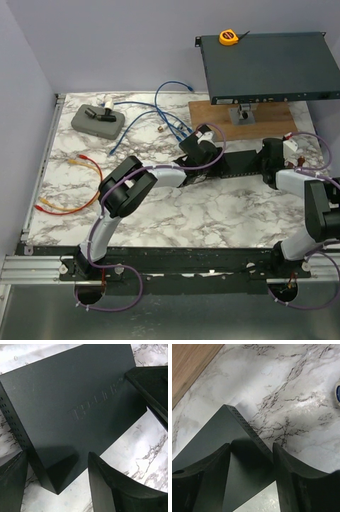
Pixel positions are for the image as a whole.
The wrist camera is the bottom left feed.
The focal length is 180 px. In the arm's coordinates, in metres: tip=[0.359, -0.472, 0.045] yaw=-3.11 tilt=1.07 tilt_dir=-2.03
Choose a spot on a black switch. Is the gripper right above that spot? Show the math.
Black switch: pixel (69, 408)
Where the gripper would land: (58, 456)
Offset right in the image ≈ 0.006 m
Offset up in the image ≈ 0.039 m
Image right, in the arm's axes = (cos(yaw), sin(yaw)) = (cos(-3.11), sin(-3.11)) = (-1.000, -0.032)
Image up, in the arm's axes = (-sin(yaw), cos(yaw)) = (0.032, -1.000)
Move = offset right × image right + offset up × image up = 0.006 × (-1.000, -0.032) + 0.039 × (0.032, -1.000) = (-0.005, -0.039) m
New position = tip + move = (0.359, -0.472) + (-0.005, -0.039) = (0.354, -0.511) m
Length of the move = √((-0.005)² + (-0.039)²) = 0.039 m
Lined up (within 0.02 m)? 0.039 ≥ 0.02, so no
